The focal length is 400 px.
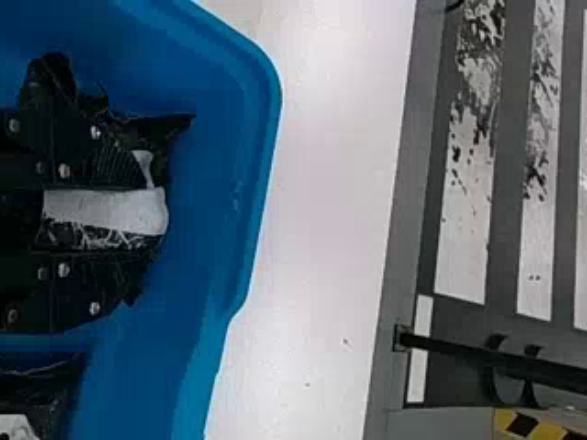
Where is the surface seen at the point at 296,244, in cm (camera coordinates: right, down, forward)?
(0.1, 1.7, 27.7)

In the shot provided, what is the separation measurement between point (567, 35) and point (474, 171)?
4.952 feet

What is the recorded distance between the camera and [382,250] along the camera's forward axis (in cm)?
33.0

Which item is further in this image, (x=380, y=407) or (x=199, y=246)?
(x=380, y=407)

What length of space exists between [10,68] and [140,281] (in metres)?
0.12

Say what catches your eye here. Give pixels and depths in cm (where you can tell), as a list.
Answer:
- white tabletop [323, 184]: 29.5 cm
- crumpled packet [103, 209]: 16.7 cm
- black post [553, 367]
- blue bin [272, 101]: 18.4 cm

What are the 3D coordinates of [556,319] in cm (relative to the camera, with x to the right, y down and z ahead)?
(143.3, 54.7, 225.8)

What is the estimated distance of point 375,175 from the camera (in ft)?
1.08

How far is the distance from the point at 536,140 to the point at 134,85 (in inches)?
98.71

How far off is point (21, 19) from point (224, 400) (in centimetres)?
22.3

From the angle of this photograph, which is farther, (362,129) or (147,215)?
(362,129)

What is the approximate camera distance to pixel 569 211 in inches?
96.43

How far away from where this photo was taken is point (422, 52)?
1678 millimetres

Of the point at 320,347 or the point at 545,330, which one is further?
the point at 545,330

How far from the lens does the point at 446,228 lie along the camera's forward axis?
66.43 inches

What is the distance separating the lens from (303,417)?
272mm

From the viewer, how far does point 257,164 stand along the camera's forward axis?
17.9 cm

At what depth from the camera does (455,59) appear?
5.982ft
